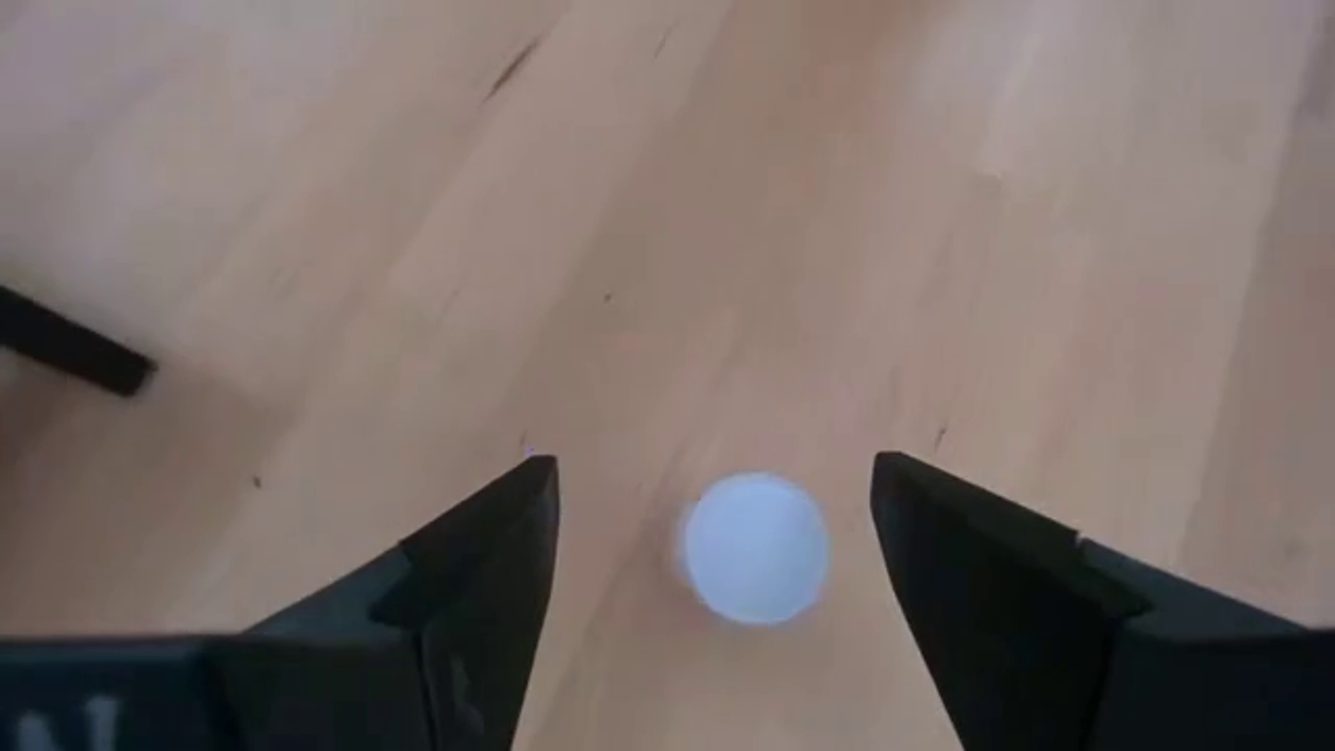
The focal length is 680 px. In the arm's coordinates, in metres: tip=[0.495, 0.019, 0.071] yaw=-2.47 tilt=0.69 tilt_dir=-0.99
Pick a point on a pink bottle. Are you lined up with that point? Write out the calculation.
Pink bottle: at (754, 547)
Spot straight below the gripper: (718, 504)
Gap right in the image ≈ 0.007 m
Gap up in the image ≈ -0.008 m
Image right, in the arm's axes = (cos(yaw), sin(yaw)) = (cos(-2.47), sin(-2.47)) = (-0.783, -0.622)
Image up, in the arm's axes = (-sin(yaw), cos(yaw)) = (0.622, -0.783)
Move = gap right × image right + gap up × image up = 0.007 × (-0.783, -0.622) + (-0.008) × (0.622, -0.783) = (-0.010, 0.002) m
Target = tip + move = (0.495, 0.019) + (-0.010, 0.002) = (0.485, 0.021) m
Distance to move = √((-0.010)² + 0.002²) = 0.010 m
Lined up (within 0.02 m)? 0.010 < 0.02, so yes
